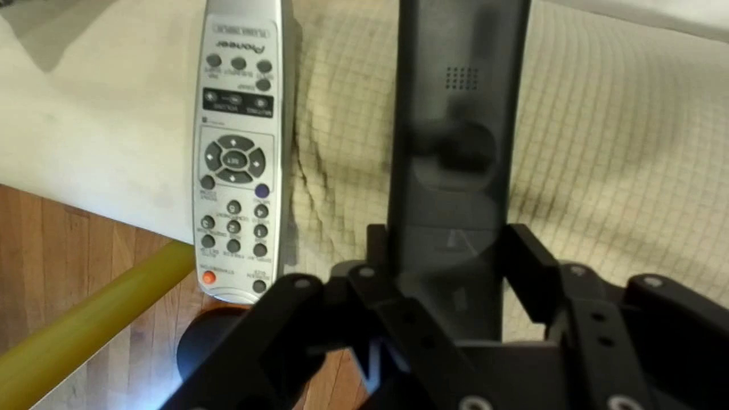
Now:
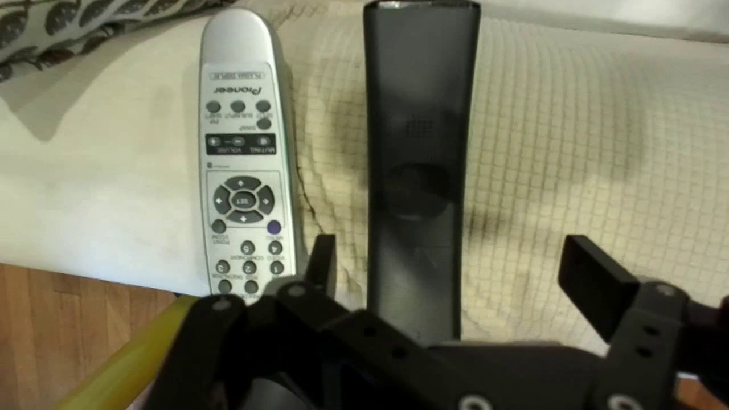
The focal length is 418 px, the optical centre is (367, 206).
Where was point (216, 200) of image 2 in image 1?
[207, 156]
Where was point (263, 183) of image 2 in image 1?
[256, 145]
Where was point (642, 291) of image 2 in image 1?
on the gripper
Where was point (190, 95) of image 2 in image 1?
[193, 45]
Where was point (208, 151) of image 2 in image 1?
[204, 105]
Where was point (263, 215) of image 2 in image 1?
[252, 177]
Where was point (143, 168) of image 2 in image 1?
[141, 112]
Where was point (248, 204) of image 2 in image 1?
[239, 165]
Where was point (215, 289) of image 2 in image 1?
[198, 243]
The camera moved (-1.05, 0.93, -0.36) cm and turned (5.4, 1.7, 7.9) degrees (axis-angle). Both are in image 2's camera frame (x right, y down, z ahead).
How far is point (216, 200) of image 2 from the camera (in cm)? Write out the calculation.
Same point in image 1: (207, 156)
Lens distortion: small
Without the rotation = (207, 156) rotated by (-5.4, -1.7, -7.9) degrees = (191, 219)
Shift in x = 191 - 216 = -25 px
Pixels from centre = 191 - 367 = -176 px
Depth = (focal length * move right - pixels from centre * move ahead) / shift = (418 * (-1.05) - (-176) * (-0.36)) / (-25) = (-438.9 - 63.36) / (-25) = -502.26 / (-25) = 20.1 cm
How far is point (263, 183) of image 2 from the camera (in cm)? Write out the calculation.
Same point in image 1: (256, 145)
Lens distortion: small
Without the rotation = (256, 145) rotated by (-5.4, -1.7, -7.9) degrees = (239, 201)
Shift in x = 239 - 263 = -24 px
Pixels from centre = 239 - 367 = -128 px
Depth = (focal length * move right - pixels from centre * move ahead) / shift = (418 * (-1.05) - (-128) * (-0.36)) / (-24) = (-438.9 - 46.08) / (-24) = -484.98 / (-24) = 20.2 cm
